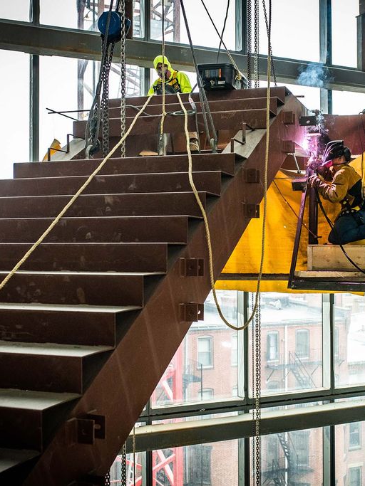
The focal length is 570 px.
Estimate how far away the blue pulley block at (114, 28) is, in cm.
412.5
